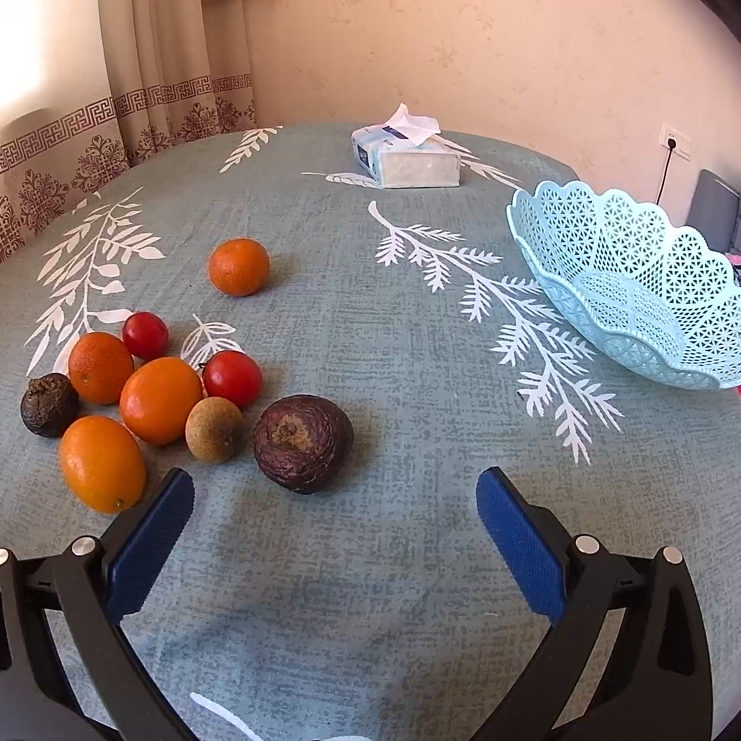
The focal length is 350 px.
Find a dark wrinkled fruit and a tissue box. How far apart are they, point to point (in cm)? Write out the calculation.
Dark wrinkled fruit: at (301, 438), depth ≈ 12.8 cm
Tissue box: at (384, 150), depth ≈ 29.4 cm
Difference in the image plane ≈ 25.3 cm
Depth difference = 29.4 − 12.8 = 16.6 cm
Total distance = √(difference in the image plane² + depth difference²) = √(25.3² + 16.6²) = 30.3 cm
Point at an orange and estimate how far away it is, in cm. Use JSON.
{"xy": [102, 464], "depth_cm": 11.3}
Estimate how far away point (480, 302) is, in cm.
20.4
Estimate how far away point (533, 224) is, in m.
0.210
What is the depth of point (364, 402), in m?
0.161
